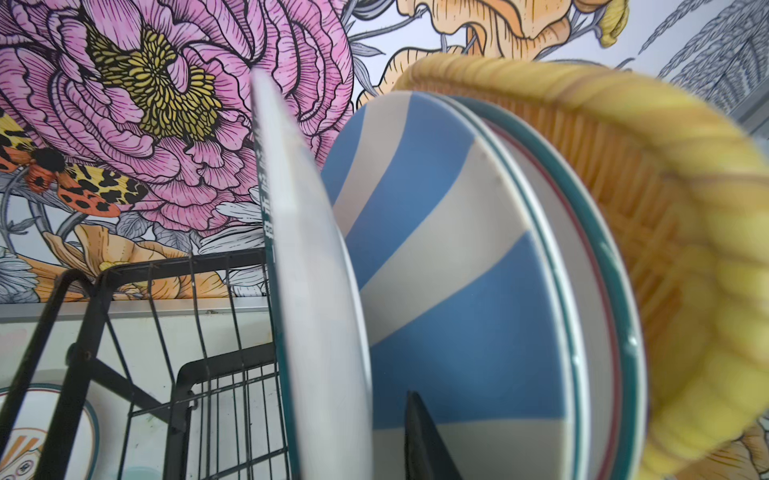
> Do the fingers need to come up or go down in the wrist cam's view to aim at the yellow woven-look plate at (687, 249)?
A: up
B: down
A
> Would you say the teal-rimmed plate at (604, 257) is less than 51 millimetres from the gripper's fingertips?
A: No
B: Yes
A
> Where does the yellow woven-look plate at (687, 249) sit, left or right, with respect to the gripper?
A: left
B: right
B
